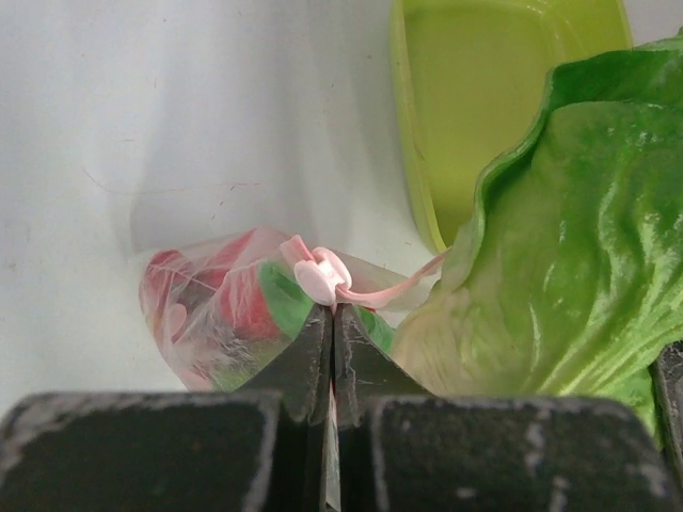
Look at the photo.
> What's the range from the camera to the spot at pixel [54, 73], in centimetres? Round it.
roughly 43cm
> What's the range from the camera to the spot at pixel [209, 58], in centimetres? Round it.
roughly 46cm
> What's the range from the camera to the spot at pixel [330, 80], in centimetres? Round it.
roughly 50cm
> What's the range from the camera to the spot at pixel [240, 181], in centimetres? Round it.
roughly 46cm
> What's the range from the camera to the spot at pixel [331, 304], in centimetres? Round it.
roughly 14cm
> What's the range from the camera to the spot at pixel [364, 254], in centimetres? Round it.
roughly 49cm
